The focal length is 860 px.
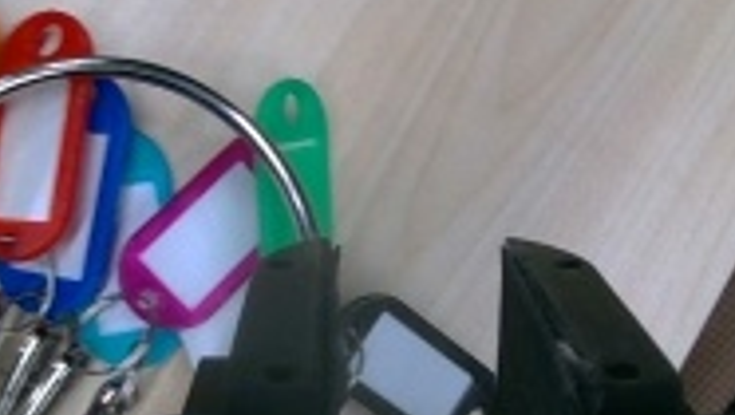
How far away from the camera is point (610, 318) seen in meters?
0.09

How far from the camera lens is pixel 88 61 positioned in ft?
0.52

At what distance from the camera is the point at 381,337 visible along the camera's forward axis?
0.17 m

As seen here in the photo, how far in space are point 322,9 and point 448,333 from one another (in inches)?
2.93

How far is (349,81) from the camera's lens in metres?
0.18

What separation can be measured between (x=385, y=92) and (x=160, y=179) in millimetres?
51

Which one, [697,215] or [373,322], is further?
[697,215]

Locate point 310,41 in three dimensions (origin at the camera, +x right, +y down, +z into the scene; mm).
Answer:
(-12, -35, 182)

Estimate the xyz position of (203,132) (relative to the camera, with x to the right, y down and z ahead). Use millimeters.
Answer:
(-33, -15, 175)

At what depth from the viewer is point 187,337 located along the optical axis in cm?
16.9

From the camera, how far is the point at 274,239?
165mm

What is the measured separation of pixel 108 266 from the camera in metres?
0.16

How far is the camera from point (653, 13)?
0.675 ft

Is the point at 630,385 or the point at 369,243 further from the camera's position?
the point at 369,243

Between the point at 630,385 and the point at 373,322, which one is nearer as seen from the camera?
the point at 630,385

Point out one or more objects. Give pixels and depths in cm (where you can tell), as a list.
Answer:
- black tag (416,377): 17.4 cm
- ring (108,65)

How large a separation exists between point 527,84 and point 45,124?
0.10 m

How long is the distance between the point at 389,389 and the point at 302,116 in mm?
57
